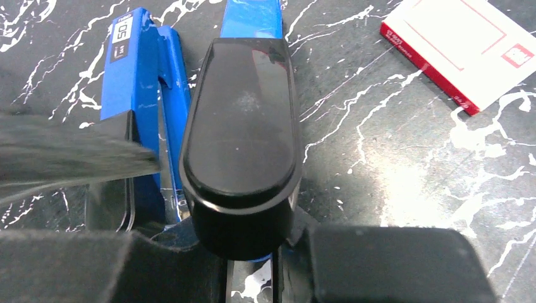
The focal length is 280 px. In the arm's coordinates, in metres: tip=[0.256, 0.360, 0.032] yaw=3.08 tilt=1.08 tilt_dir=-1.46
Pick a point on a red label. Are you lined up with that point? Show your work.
Red label: at (518, 55)
Where the gripper would land if it went straight down: (254, 186)
Offset right in the picture ≈ 0.130 m
Offset up in the picture ≈ 0.058 m
Picture right, in the arm's axes = (cos(yaw), sin(yaw)) = (cos(3.08), sin(3.08)) = (-0.998, 0.062)
Picture up, in the arm's axes = (-sin(yaw), cos(yaw)) = (-0.062, -0.998)
Move = offset right × picture right + offset up × picture up = 0.130 × (-0.998, 0.062) + 0.058 × (-0.062, -0.998) = (-0.133, -0.050) m
Goal = tip + move = (0.256, 0.360) + (-0.133, -0.050) = (0.123, 0.310) m
Distance to move = √((-0.133)² + (-0.050)²) = 0.142 m
Lined up (within 0.02 m)? 0.142 ≥ 0.02, so no
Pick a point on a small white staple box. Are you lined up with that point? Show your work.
Small white staple box: at (469, 47)
Where the gripper would land if it went straight down: (254, 186)
Offset right in the picture ≈ 0.111 m
Offset up in the picture ≈ 0.066 m
Picture right, in the arm's axes = (cos(yaw), sin(yaw)) = (cos(3.08), sin(3.08)) = (-0.998, 0.062)
Picture up, in the arm's axes = (-sin(yaw), cos(yaw)) = (-0.062, -0.998)
Move = offset right × picture right + offset up × picture up = 0.111 × (-0.998, 0.062) + 0.066 × (-0.062, -0.998) = (-0.115, -0.059) m
Goal = tip + move = (0.256, 0.360) + (-0.115, -0.059) = (0.141, 0.301) m
Distance to move = √((-0.115)² + (-0.059)²) = 0.129 m
Lined up (within 0.02 m)? 0.129 ≥ 0.02, so no
